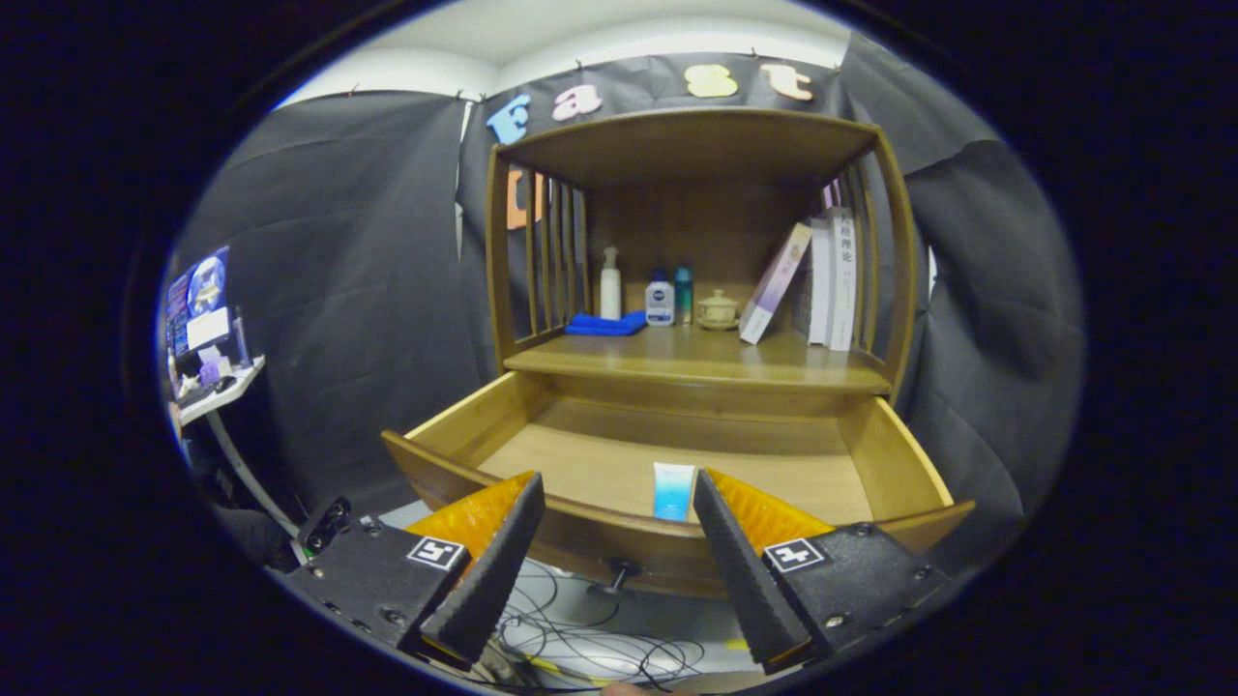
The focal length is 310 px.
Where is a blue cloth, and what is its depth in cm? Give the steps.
Location: (586, 325)
Opposite edges: (567, 325), (645, 322)
Size in the image = √((645 - 567)² + (325 - 322)²) = 78 px
True size ≈ 15.6 cm
Depth = focal length × true size / size in the image = 310 × 15.6 / 78 = 62.0 cm
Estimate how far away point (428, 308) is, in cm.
105.7
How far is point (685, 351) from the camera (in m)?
0.467
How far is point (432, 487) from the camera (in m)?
0.232
